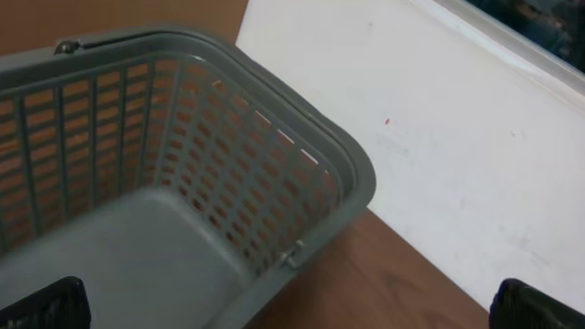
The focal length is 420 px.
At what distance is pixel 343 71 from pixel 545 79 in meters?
0.30

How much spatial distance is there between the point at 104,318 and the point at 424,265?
522 millimetres

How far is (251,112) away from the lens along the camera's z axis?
45.3 centimetres

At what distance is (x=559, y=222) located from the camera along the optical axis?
0.59m

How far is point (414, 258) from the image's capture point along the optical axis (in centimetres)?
74.3

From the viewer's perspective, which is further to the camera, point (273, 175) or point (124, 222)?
point (124, 222)

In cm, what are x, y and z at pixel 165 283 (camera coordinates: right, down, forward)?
(-15.6, 14.5, 51.0)

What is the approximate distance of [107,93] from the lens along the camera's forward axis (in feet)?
1.38

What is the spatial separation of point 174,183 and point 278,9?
0.37 metres

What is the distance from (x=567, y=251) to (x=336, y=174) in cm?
41.6

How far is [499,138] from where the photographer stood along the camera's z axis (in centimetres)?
59.5

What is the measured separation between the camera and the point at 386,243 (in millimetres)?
745

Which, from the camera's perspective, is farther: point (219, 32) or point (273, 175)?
point (219, 32)

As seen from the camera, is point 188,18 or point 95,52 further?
point 188,18

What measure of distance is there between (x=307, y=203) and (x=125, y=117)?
22.6cm

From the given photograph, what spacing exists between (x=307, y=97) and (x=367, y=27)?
178 mm

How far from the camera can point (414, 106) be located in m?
0.66

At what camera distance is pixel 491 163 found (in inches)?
24.23

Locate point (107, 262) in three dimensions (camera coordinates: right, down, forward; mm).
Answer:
(-223, 118, 500)

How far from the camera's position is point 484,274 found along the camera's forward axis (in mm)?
692

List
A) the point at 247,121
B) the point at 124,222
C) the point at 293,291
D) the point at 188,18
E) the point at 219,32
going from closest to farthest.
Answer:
the point at 247,121 → the point at 124,222 → the point at 293,291 → the point at 188,18 → the point at 219,32

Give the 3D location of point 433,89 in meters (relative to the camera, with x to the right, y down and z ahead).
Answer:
(0.212, -0.113, 0.627)

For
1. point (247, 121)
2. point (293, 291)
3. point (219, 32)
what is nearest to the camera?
point (247, 121)
